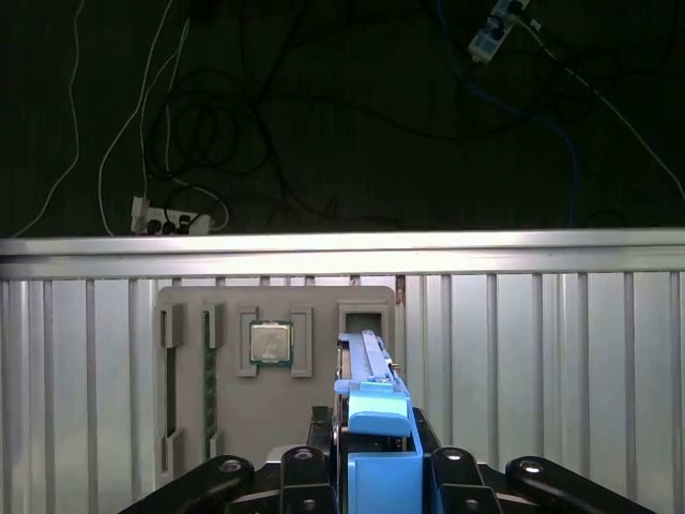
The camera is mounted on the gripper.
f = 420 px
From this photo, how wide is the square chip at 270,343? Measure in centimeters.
3.6
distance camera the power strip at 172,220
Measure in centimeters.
121.7
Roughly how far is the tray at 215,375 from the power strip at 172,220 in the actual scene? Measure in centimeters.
96.0
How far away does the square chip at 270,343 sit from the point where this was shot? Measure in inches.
14.0
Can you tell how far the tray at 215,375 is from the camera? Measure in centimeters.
36.4
